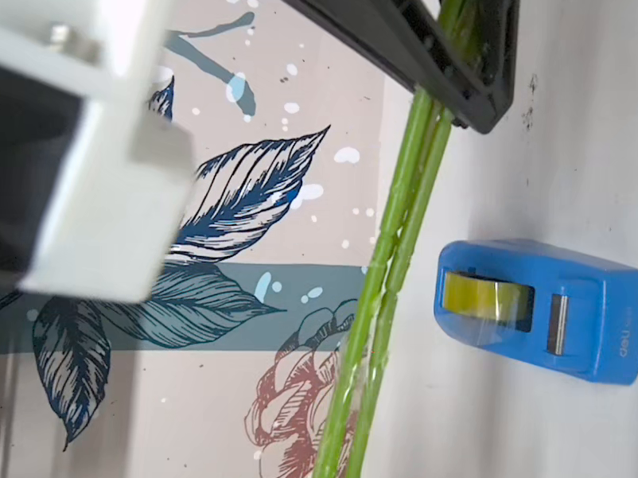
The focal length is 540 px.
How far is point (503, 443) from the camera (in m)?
0.339
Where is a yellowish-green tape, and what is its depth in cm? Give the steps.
Location: (485, 297)
Endpoints: (444, 291), (530, 308)
Apparent size = √((530 - 444)² + (308 - 291)²) = 88 px
Actual size ≈ 4.5 cm
Distance = focal length · actual size / apparent size = 540 · 4.5 / 88 = 27.6 cm
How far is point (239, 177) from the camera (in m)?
0.558
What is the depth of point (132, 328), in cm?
51.8
